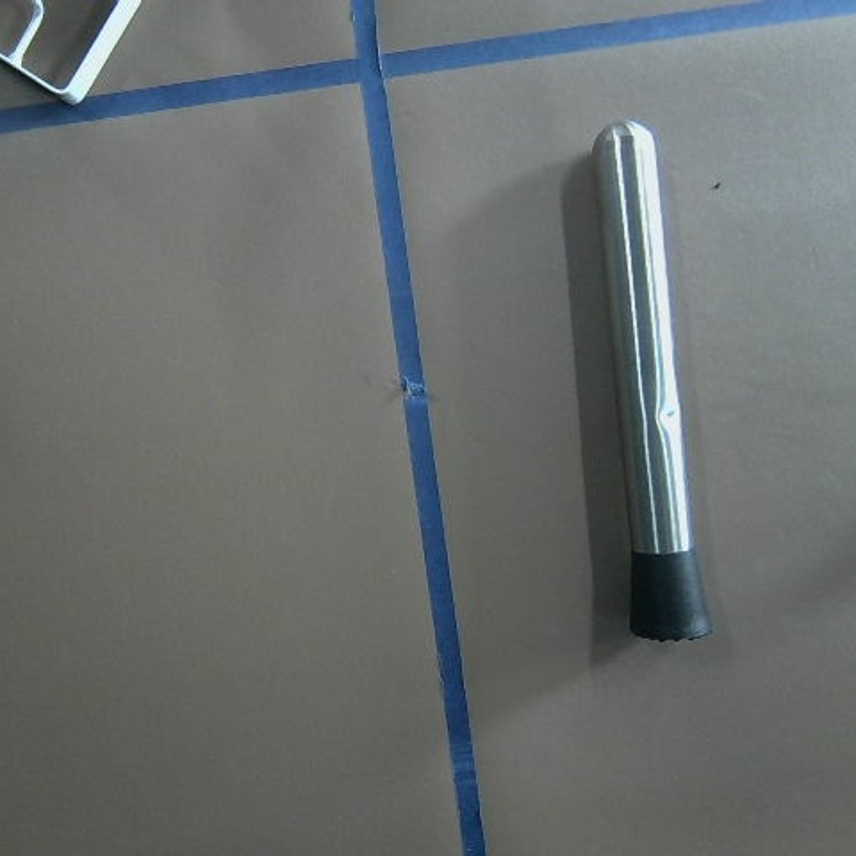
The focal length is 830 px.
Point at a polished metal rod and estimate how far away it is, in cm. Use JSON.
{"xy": [671, 610], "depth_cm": 33.4}
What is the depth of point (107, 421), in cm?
35.2
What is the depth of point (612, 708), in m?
0.361
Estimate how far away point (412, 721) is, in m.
0.361
